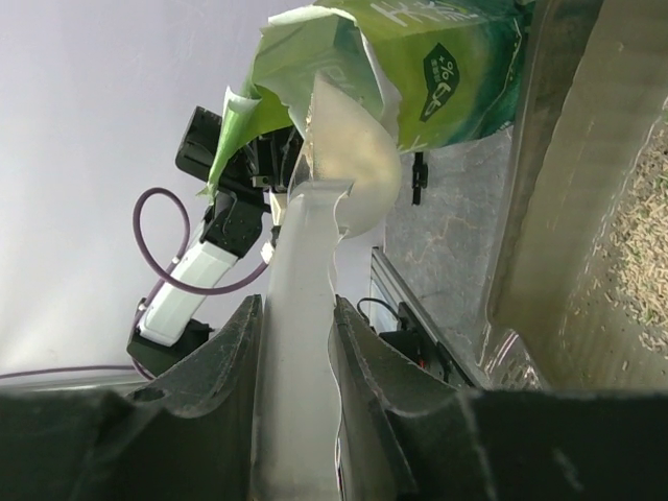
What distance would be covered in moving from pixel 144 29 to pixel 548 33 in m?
0.737

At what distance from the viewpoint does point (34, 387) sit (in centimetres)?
97.7

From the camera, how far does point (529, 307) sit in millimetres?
379

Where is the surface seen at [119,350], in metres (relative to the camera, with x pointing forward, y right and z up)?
(0.992, -0.490, -0.228)

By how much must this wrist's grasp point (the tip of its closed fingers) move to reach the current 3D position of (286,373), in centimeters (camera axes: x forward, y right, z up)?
(-3.0, 0.0, -1.5)

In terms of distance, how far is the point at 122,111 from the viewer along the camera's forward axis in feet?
2.653

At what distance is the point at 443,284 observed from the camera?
0.656 metres

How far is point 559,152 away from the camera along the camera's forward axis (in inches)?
12.37

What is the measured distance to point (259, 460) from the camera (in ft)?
0.345

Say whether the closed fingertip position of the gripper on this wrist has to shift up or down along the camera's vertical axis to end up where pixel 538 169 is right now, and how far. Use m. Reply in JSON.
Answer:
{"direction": "up", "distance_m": 0.074}

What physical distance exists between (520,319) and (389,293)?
52.5 centimetres

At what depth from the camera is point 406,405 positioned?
0.218ft

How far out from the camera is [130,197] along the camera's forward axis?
873 millimetres

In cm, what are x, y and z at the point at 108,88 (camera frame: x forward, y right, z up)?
(79.0, -41.2, 29.6)

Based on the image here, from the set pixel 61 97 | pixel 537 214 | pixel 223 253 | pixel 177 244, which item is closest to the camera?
pixel 537 214

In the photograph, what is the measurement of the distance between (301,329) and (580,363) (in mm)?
333

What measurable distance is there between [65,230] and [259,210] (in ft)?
1.900

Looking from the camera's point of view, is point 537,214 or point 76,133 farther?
point 76,133

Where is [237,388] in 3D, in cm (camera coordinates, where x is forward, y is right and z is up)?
(8.1, -1.8, -2.5)

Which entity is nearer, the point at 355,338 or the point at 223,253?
the point at 355,338

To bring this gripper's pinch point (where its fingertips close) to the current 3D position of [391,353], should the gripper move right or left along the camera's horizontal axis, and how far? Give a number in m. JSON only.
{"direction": "right", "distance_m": 0.025}

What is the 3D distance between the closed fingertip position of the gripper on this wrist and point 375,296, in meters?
0.869

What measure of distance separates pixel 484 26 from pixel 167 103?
0.683 metres

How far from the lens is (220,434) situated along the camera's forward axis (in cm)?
6.6

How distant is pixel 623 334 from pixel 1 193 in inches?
39.27

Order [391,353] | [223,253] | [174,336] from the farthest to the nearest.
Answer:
[174,336] → [223,253] → [391,353]

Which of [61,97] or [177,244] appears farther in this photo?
[177,244]
